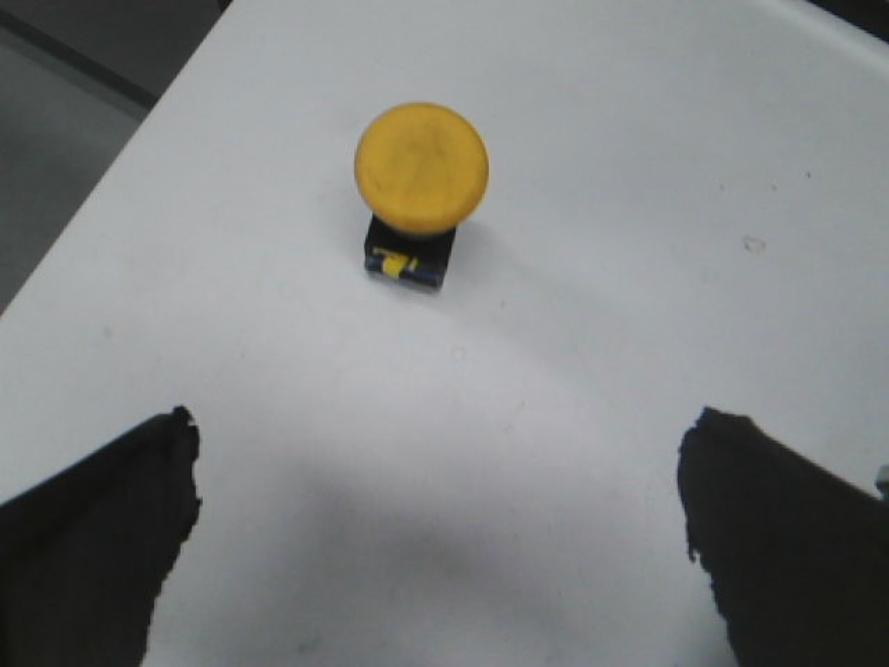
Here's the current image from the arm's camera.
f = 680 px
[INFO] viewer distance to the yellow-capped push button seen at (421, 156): 0.192 meters
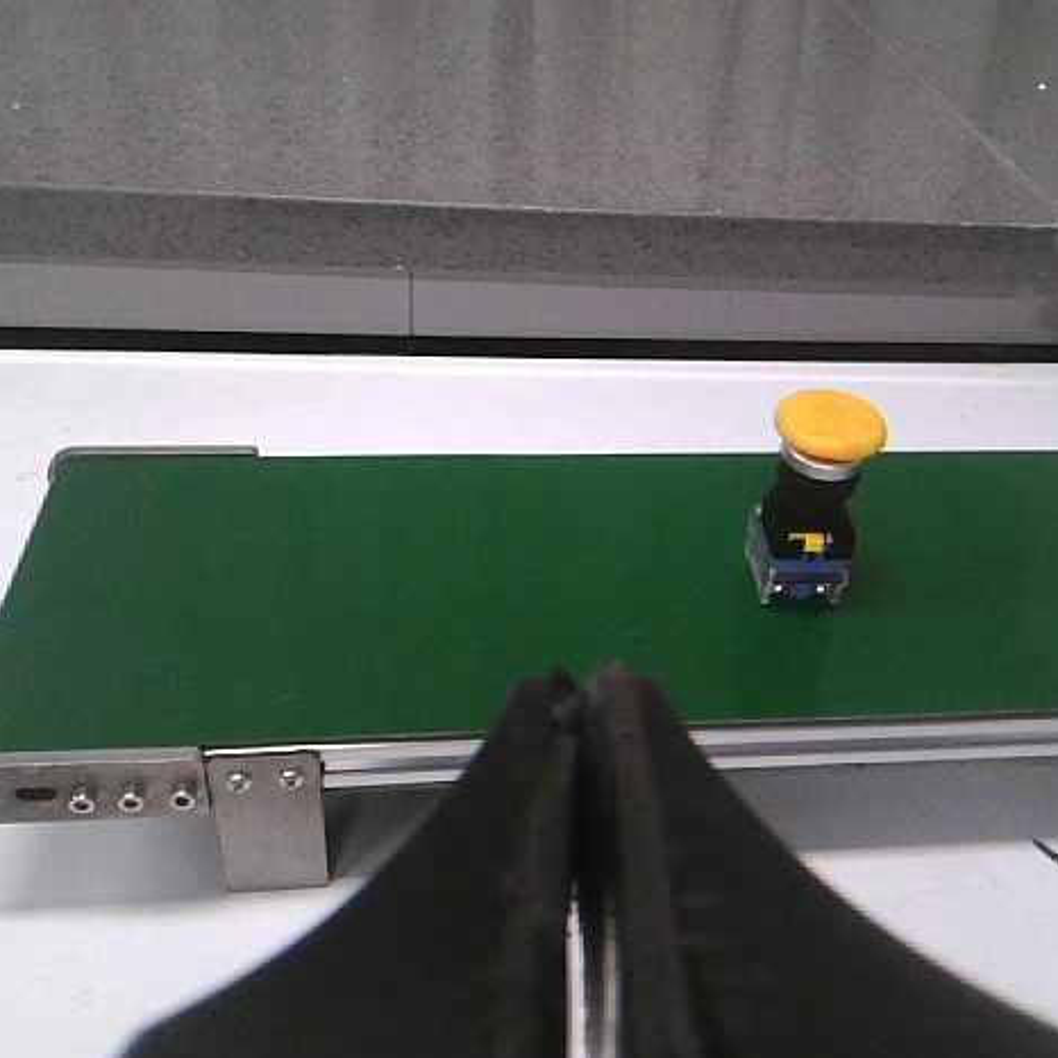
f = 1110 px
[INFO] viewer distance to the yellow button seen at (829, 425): 0.371 meters
